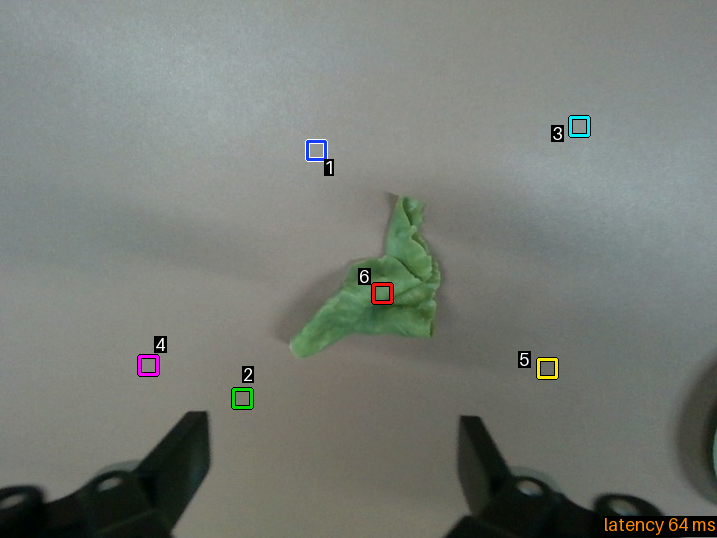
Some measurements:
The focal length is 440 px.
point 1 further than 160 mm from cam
Yep.
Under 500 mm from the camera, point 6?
Yep.
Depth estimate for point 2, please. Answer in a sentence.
From the viewpoint of this photo, point 2 is 347 mm away.
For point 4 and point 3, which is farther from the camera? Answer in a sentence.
Between point 4 and point 3, the more distant from the lens is point 4.
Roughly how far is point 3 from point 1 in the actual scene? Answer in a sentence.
Point 1 lies at a distance from point 3 of about 179 mm.
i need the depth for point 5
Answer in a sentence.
From where the picture was taken, point 5 is about 344 mm away.
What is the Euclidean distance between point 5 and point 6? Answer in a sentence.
The distance separating point 5 and point 6 is roughly 151 mm.
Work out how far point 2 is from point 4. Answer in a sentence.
The distance from point 2 to point 4 is 77 mm.
